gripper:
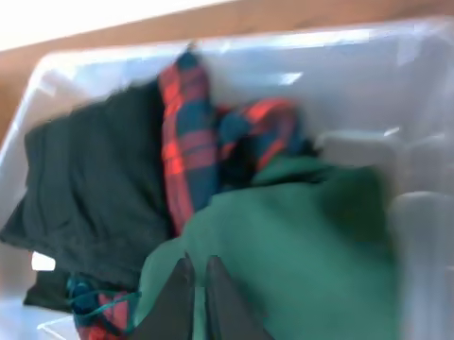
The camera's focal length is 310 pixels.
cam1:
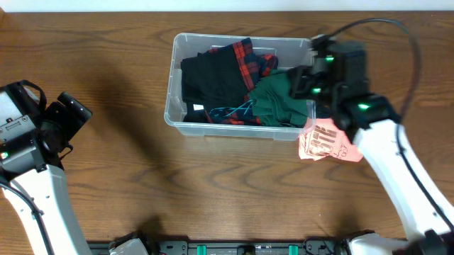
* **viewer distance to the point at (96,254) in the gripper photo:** 8.9in
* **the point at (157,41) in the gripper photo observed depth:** 18.5in
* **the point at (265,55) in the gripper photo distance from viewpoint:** 9.0in
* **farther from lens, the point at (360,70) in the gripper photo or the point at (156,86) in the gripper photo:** the point at (156,86) in the gripper photo
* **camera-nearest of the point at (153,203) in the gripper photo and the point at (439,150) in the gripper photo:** the point at (439,150) in the gripper photo
